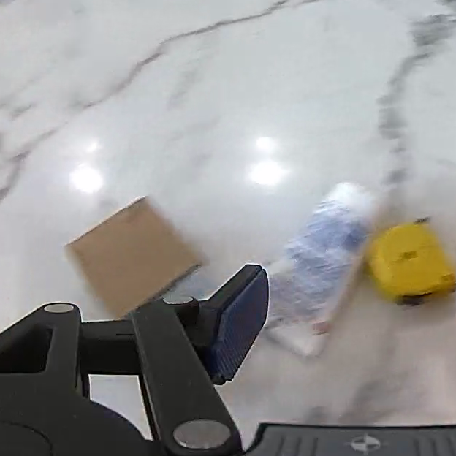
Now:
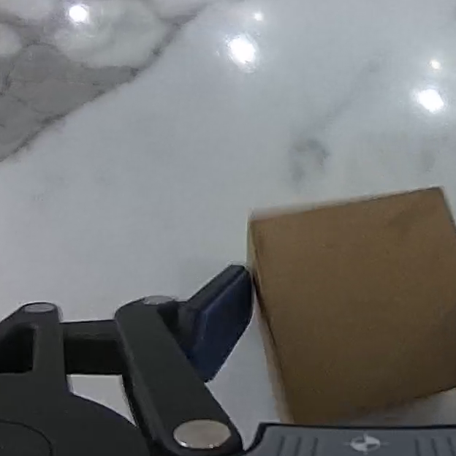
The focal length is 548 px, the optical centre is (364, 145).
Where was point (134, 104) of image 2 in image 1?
[9, 208]
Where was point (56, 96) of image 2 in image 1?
out of view
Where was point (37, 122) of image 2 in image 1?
out of view
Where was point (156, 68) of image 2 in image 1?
[15, 186]
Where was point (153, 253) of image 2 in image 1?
[39, 279]
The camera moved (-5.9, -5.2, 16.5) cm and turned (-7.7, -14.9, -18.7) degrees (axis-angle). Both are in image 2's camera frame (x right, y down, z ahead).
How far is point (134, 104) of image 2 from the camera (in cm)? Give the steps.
In image 1: (9, 208)
Lens distortion: too large to triangulate
Estimated depth: about 20.2 cm
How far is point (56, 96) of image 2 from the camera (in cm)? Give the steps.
In image 1: out of view, so can't triangulate
Estimated depth: about 19.7 cm
